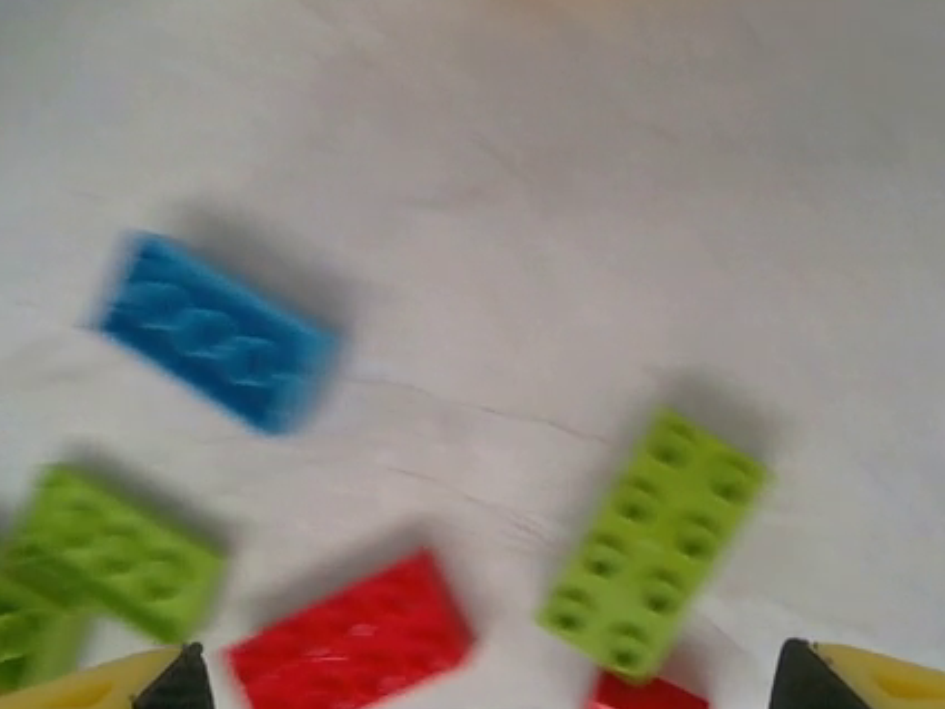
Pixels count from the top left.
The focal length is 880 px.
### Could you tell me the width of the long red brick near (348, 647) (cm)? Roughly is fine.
Probably around 3 cm.

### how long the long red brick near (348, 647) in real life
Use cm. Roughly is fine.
It's 7 cm long.

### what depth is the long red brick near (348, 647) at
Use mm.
I'd estimate 232 mm.

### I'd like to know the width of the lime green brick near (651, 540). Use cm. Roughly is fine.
Around 3 cm across.

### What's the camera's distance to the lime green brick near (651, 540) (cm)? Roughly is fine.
Looks like 21 cm.

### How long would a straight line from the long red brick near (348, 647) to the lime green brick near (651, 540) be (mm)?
They're about 85 mm apart.

